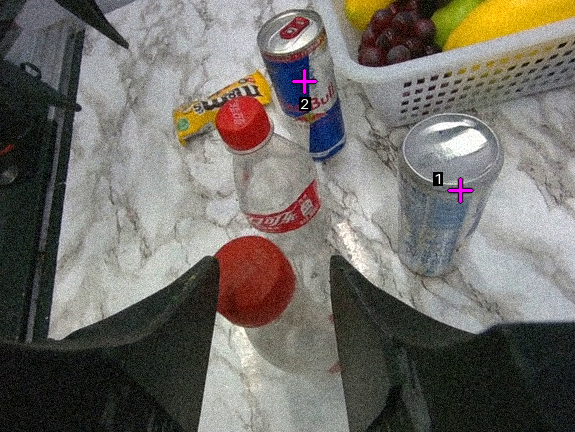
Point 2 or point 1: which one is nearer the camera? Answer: point 1
